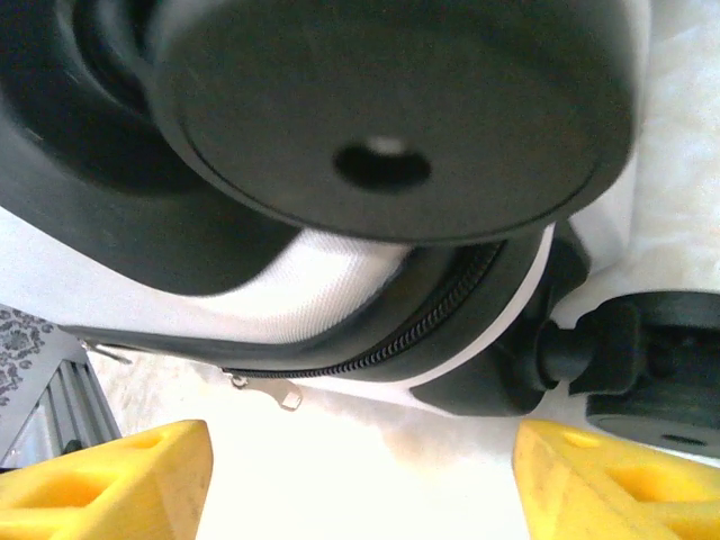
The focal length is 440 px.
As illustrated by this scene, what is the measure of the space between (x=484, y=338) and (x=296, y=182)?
7.4 centimetres

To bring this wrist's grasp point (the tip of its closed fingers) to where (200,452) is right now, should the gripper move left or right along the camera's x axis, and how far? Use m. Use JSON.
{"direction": "left", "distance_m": 0.033}

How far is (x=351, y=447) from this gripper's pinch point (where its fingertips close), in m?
0.177

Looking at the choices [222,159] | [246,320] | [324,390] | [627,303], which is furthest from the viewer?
[324,390]

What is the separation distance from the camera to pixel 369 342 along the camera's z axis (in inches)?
4.24

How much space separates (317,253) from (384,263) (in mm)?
15

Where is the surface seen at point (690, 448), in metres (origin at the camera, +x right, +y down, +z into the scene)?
(0.107, 0.056, 0.142)

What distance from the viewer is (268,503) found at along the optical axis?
0.921 feet

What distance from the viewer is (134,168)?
7.9 centimetres

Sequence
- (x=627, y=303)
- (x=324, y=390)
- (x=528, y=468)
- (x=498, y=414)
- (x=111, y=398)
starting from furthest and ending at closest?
(x=111, y=398) > (x=324, y=390) > (x=498, y=414) > (x=627, y=303) > (x=528, y=468)

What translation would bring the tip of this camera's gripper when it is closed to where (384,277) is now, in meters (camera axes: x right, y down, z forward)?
(0.005, -0.035, 0.006)

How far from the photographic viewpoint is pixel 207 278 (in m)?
0.097

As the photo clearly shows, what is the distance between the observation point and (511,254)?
4.18 inches

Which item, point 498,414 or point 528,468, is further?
point 498,414

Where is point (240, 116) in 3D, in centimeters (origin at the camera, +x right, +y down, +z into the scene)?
(-1.5, -2.0, 5.5)

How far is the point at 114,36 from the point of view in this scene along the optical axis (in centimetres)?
6.7

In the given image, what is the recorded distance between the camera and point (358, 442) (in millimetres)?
256

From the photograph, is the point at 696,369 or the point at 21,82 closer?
the point at 21,82

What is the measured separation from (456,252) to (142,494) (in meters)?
0.076

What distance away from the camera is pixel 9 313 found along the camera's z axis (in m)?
0.617

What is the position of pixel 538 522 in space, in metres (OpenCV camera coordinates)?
(0.034, 0.047, 0.083)

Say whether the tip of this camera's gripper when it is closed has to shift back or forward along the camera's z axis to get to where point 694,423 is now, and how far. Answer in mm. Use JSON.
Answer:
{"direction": "forward", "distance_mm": 28}

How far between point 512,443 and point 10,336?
2.325 feet

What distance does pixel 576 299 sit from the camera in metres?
0.210

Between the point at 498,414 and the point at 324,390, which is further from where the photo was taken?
the point at 324,390

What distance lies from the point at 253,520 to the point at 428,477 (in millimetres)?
133

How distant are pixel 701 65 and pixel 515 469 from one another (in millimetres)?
236
